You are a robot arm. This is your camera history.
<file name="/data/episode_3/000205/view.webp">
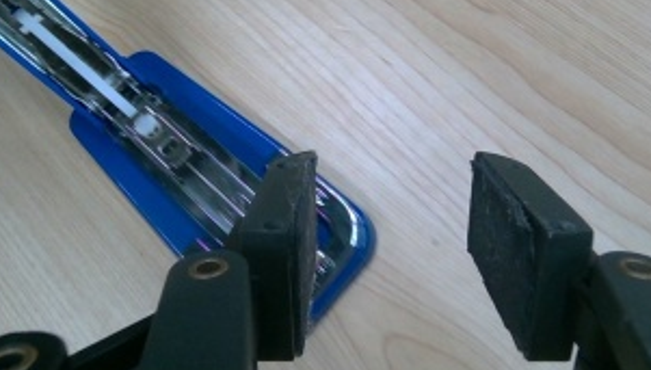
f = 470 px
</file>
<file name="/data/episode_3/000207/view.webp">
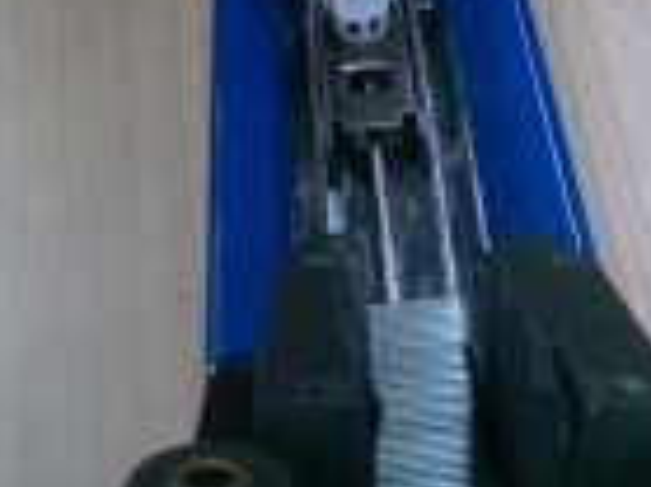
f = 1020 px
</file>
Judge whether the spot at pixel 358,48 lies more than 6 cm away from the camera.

Yes.

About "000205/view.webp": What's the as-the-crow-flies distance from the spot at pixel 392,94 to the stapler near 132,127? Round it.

10 cm.

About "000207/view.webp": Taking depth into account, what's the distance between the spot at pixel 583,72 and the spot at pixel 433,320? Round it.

8 cm.

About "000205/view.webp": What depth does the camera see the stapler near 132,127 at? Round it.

19 cm.

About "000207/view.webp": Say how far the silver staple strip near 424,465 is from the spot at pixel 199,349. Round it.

7 cm.

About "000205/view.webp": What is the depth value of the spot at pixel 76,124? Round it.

20 cm.

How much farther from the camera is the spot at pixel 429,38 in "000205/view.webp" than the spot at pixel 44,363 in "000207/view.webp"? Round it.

4 cm.

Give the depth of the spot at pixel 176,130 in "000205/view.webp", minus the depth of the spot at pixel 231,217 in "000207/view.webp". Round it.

4 cm.

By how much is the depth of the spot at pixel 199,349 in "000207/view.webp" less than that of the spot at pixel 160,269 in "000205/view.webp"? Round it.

3 cm.

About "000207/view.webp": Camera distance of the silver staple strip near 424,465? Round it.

9 cm.

